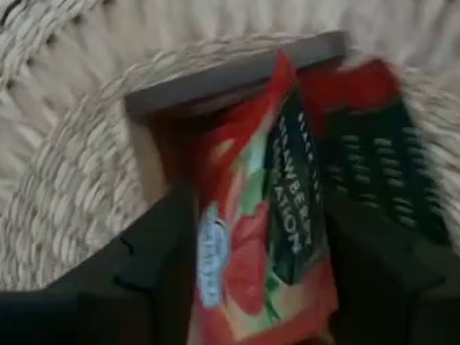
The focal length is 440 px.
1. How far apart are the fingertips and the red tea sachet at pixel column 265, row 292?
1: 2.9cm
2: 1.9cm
1: 2.9cm
